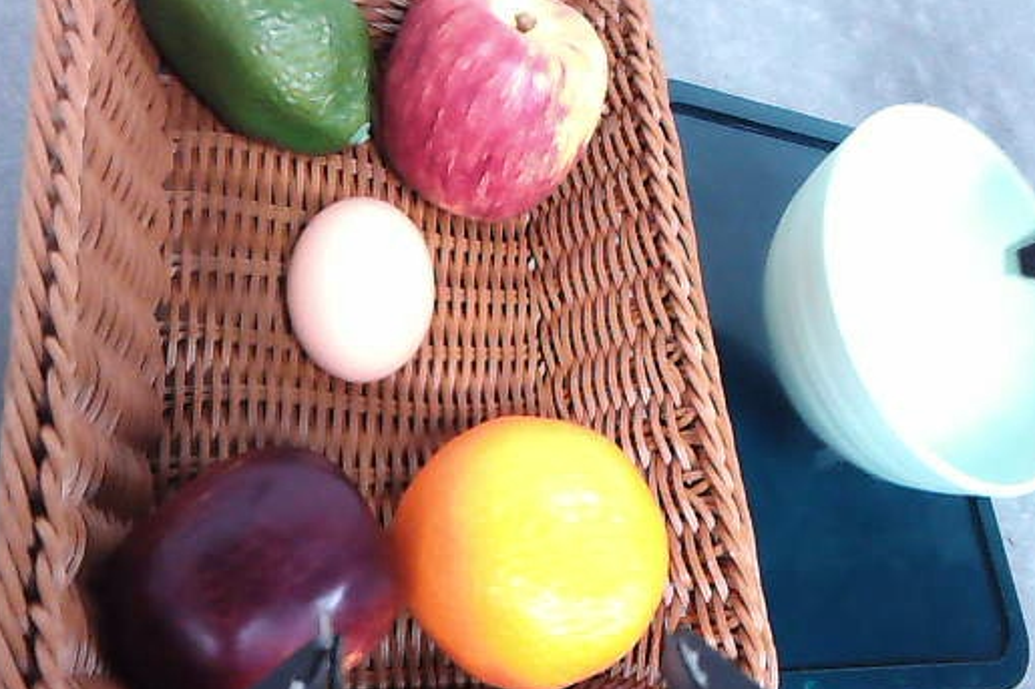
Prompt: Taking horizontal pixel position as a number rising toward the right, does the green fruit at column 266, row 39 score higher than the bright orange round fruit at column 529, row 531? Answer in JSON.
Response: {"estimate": "no"}

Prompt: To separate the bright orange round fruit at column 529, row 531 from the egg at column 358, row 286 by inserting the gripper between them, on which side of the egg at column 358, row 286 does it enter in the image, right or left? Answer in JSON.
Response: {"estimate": "right"}

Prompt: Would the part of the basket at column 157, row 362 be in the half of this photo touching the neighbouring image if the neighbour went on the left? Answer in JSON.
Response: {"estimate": "yes"}

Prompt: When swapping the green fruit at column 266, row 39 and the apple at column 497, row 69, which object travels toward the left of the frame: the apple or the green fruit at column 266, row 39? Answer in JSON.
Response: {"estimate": "the apple"}

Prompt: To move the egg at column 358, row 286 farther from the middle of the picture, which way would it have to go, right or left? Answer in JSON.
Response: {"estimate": "left"}

